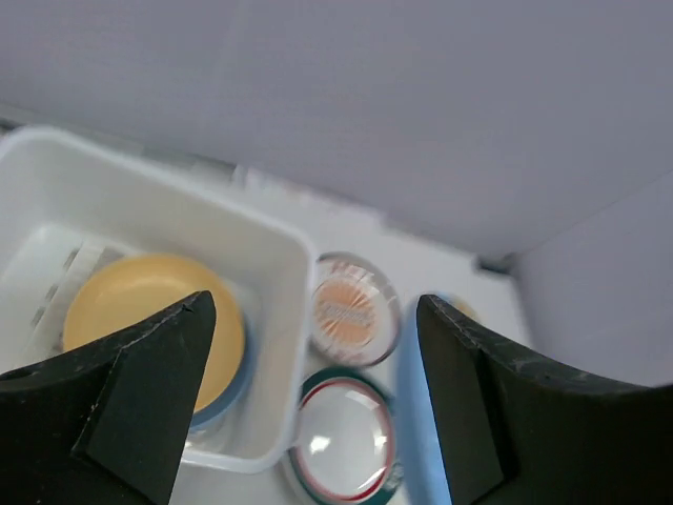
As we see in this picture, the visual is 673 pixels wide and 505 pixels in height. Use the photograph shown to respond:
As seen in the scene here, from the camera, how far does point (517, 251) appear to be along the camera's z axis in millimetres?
1029

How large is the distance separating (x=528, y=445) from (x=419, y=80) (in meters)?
0.619

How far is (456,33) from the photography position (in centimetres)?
54.1

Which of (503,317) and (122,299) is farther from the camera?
(503,317)

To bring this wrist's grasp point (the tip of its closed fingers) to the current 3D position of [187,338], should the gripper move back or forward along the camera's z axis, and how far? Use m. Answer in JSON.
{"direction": "back", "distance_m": 0.024}

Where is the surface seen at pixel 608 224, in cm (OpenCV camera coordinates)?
(59.9, -6.8, 87.4)

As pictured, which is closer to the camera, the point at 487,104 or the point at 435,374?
the point at 435,374

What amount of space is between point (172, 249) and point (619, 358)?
2.741 feet

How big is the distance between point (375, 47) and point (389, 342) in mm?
457

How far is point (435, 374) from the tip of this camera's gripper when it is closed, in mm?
49

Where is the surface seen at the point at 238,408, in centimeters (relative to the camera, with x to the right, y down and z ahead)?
(-11.0, 18.5, 50.0)

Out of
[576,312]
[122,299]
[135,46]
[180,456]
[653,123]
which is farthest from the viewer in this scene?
[576,312]

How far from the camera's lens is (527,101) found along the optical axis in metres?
0.640

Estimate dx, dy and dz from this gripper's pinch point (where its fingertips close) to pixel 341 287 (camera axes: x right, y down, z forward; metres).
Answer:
(0.027, 0.038, 0.571)

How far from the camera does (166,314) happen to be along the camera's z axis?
0.119 metres

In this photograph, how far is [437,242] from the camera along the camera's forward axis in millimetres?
963

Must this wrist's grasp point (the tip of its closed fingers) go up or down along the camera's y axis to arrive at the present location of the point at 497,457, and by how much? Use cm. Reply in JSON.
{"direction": "down", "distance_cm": 2.2}

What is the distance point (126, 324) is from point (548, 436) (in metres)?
0.502

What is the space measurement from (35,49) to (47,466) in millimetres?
667

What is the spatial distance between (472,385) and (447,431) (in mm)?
28

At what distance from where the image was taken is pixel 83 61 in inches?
22.12

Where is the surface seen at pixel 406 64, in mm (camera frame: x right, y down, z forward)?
(110, -271, 581)

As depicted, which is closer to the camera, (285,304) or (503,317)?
(285,304)

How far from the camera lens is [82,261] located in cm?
51.5

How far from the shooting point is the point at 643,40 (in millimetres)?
558

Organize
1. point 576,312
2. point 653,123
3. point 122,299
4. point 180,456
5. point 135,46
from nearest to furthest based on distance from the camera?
point 180,456 → point 122,299 → point 135,46 → point 653,123 → point 576,312

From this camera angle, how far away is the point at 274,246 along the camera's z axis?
0.507 meters
